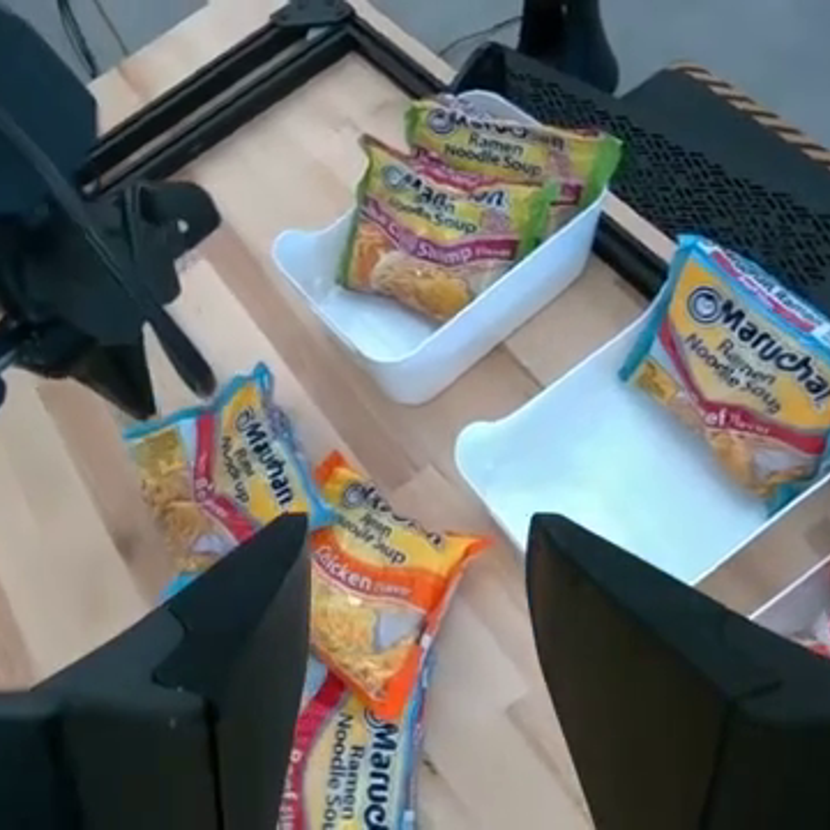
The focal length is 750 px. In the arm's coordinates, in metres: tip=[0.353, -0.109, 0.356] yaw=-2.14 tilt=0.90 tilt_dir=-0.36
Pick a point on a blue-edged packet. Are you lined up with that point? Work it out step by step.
Blue-edged packet: pixel (759, 372)
Where the gripper would land if lowered vertically: (540, 760)
Offset right in the image ≈ 0.139 m
Offset up in the image ≈ 0.179 m
Image right, in the arm's axes = (cos(yaw), sin(yaw)) = (cos(-2.14), sin(-2.14)) = (-0.539, -0.842)
Image up, in the arm's axes = (-sin(yaw), cos(yaw)) = (0.842, -0.539)
Move = offset right × image right + offset up × image up = 0.139 × (-0.539, -0.842) + 0.179 × (0.842, -0.539) = (0.076, -0.214) m
Target = tip + move = (0.353, -0.109) + (0.076, -0.214) = (0.429, -0.323) m
Length of the move = √(0.076² + (-0.214)²) = 0.227 m
Lined up (within 0.02 m)? 0.227 ≥ 0.02, so no
